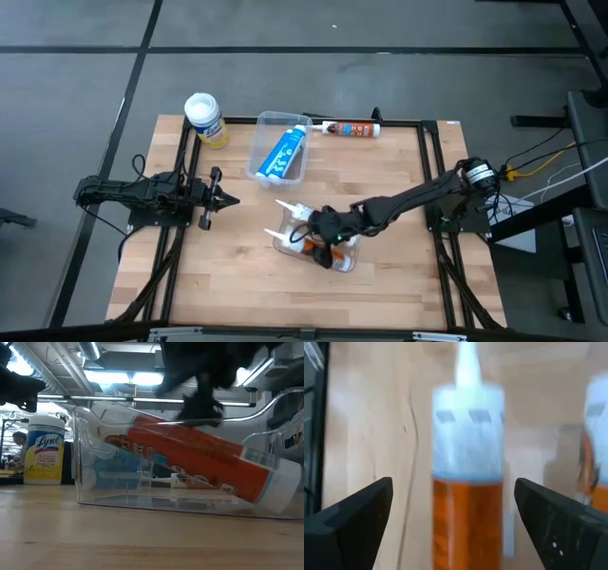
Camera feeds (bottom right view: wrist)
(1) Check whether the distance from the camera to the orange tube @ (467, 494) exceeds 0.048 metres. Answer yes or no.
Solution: Yes.
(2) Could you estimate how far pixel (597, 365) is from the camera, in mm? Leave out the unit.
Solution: 224
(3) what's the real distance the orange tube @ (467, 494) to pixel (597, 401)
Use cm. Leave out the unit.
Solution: 9.0
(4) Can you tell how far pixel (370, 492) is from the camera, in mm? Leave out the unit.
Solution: 81
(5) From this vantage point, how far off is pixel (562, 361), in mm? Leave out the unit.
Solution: 236
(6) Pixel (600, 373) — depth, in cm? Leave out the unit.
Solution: 22.1
